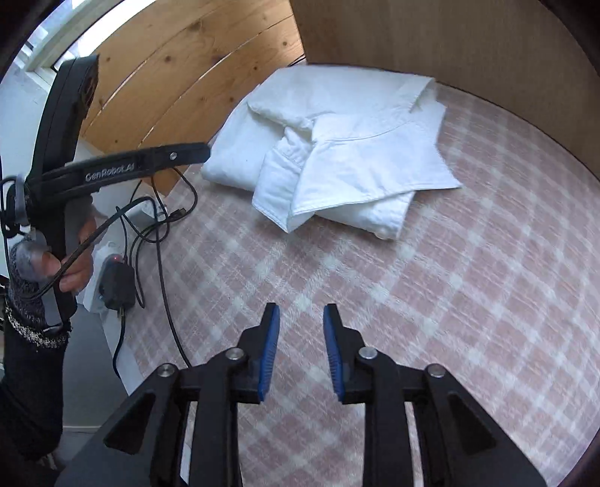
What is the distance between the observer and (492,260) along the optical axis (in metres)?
0.177

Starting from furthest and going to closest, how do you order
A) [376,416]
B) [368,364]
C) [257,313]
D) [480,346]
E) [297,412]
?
[257,313] → [297,412] → [480,346] → [368,364] → [376,416]

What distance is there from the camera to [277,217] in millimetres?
251

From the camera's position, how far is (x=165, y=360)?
281 mm

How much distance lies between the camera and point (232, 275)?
284 mm

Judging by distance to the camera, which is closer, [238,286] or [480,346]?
[480,346]

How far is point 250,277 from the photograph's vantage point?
0.897ft

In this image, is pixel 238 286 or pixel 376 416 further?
pixel 238 286

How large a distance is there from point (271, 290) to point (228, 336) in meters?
0.081

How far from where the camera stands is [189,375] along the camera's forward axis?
70mm

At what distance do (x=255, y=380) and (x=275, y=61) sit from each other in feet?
1.721

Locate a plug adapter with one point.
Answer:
(116,284)

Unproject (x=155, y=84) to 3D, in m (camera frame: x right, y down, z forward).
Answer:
(-0.231, -0.264, 0.239)

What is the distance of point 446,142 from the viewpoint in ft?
0.776

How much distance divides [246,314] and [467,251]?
0.255 meters

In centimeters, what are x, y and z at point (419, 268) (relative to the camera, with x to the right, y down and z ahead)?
(11.8, 1.8, 20.7)

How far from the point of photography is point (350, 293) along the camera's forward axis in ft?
0.740

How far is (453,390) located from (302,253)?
216mm
